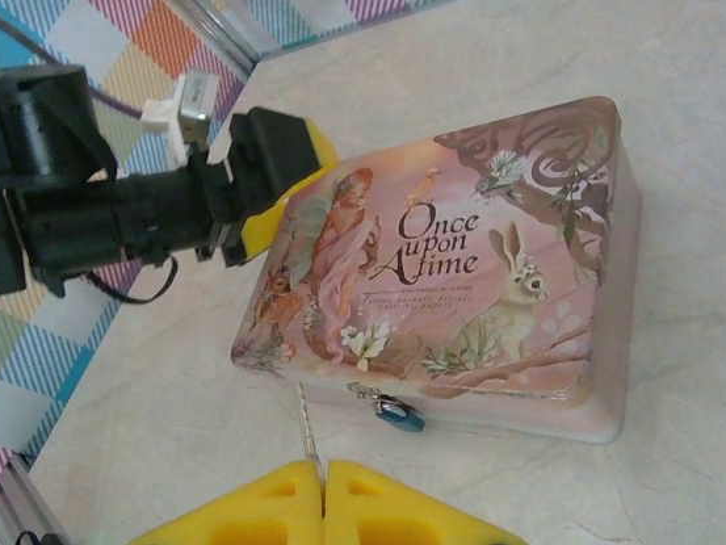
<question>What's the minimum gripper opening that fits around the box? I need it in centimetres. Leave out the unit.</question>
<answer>24.7</answer>
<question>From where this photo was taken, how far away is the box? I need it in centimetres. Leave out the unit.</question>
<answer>29.4</answer>
